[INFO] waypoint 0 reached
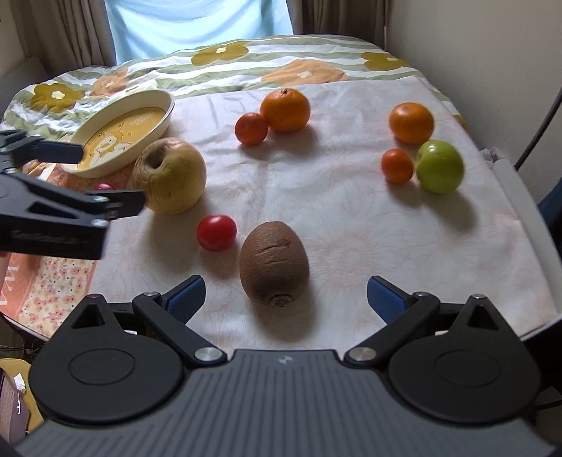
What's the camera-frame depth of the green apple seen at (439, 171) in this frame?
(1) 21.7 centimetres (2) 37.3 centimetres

1

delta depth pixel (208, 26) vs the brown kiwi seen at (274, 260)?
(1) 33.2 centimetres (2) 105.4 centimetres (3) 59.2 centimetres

2

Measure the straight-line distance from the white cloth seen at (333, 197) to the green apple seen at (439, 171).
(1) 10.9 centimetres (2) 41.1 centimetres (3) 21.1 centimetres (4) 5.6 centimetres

1

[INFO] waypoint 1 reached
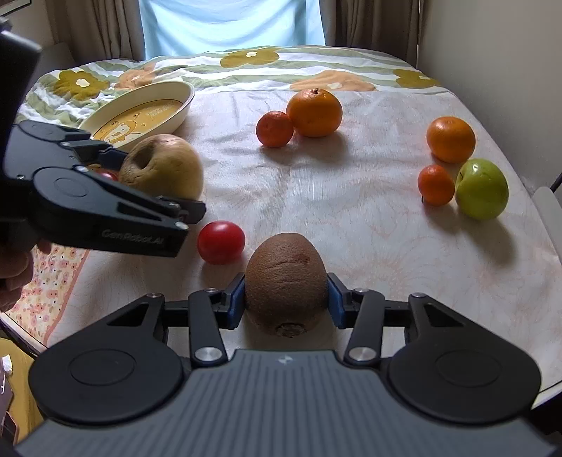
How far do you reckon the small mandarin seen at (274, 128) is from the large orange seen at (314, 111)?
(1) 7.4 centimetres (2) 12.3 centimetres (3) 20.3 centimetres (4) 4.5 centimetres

4

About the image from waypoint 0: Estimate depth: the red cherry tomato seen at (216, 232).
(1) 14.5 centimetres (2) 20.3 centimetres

2

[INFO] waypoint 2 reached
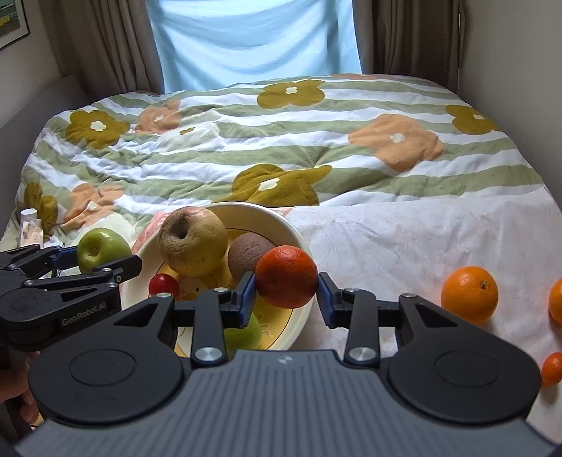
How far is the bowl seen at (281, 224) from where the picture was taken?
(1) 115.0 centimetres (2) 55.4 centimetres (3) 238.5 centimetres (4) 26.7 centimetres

4

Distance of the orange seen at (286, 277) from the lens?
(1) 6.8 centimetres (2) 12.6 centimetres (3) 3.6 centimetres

2

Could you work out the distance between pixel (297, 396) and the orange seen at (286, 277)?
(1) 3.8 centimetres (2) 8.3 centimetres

2

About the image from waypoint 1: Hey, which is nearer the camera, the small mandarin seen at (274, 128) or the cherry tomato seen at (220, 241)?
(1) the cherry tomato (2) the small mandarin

1

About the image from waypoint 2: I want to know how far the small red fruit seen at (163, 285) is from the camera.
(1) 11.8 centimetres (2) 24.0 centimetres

2

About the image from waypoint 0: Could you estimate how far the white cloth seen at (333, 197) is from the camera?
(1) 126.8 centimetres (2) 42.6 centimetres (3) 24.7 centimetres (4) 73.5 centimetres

3

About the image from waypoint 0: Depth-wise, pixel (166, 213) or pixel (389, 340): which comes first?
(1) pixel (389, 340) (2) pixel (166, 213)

1

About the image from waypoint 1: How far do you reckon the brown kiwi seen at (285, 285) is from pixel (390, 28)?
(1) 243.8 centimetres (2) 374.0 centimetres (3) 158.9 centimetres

3

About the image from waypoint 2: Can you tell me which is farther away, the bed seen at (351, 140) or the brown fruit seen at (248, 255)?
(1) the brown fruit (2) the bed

2

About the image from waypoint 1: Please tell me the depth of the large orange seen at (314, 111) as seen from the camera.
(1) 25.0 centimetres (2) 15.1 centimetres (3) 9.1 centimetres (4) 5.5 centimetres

1

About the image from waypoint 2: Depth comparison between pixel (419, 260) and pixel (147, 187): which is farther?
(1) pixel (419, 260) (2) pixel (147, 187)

2

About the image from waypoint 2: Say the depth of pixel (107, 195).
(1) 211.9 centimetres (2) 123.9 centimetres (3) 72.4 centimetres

3

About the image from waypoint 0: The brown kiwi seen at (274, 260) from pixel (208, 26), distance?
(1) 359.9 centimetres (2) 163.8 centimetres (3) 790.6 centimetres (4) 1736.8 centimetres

2

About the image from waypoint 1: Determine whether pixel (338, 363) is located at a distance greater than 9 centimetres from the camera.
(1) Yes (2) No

2

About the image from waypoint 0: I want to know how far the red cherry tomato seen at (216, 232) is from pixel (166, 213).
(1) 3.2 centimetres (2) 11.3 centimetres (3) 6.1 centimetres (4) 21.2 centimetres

3

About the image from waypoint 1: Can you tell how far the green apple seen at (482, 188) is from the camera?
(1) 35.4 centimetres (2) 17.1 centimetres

2

